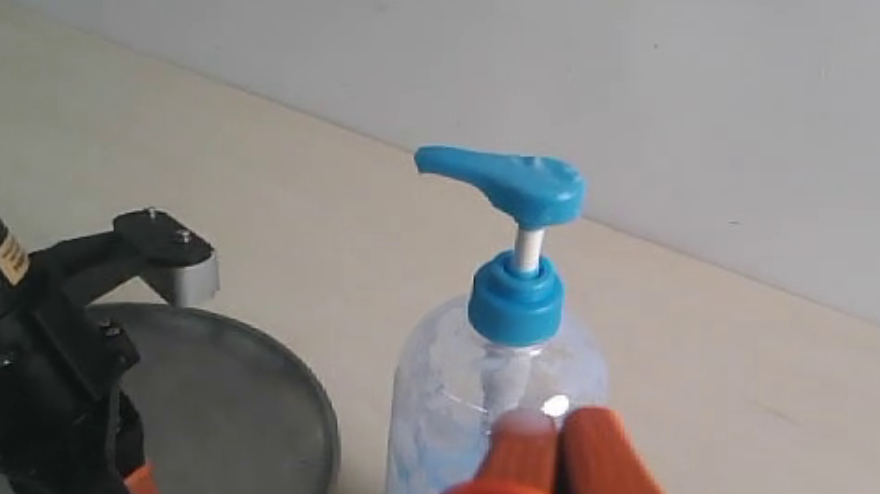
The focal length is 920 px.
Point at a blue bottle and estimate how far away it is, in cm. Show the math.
Position in the image: (502, 349)
Endpoints: (397, 365), (607, 386)
Apparent span = sqrt((607 - 397)**2 + (386 - 365)**2) = 211 px
Real span ~ 8.4 cm
Depth = focal length * real span / apparent span = 920 * 8.4 / 211 = 36.6 cm
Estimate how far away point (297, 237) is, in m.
0.698
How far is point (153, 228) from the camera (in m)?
0.396
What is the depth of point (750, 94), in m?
0.663
